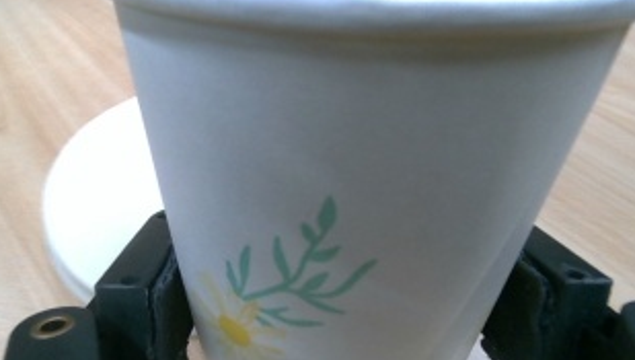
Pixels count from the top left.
<question>Is pixel x=453, y=173 nearer to the camera than pixel x=91, y=130, or the other way round?</question>
<answer>pixel x=453, y=173</answer>
<question>ok so pixel x=214, y=233 and pixel x=148, y=254, which one is further away from the camera in this shot</question>
<answer>pixel x=148, y=254</answer>
<question>Distance of pixel x=206, y=274 from the lens? I need it in inches.</question>
<answer>2.4</answer>
<question>From this vantage point, how far off is pixel x=270, y=348? I need it in inches.</question>
<answer>2.4</answer>
<question>Estimate the true distance between pixel x=533, y=276 and pixel x=206, y=274. I need it in inches.</question>
<answer>2.1</answer>
<question>Camera distance of pixel x=533, y=276? I need it in inches.</question>
<answer>3.0</answer>
<question>Say how far pixel x=453, y=173 is from pixel x=214, y=233. I need it in inches.</question>
<answer>1.1</answer>
<question>What distance separates pixel x=270, y=348 from pixel x=148, y=254? I need it in inches.</question>
<answer>1.1</answer>
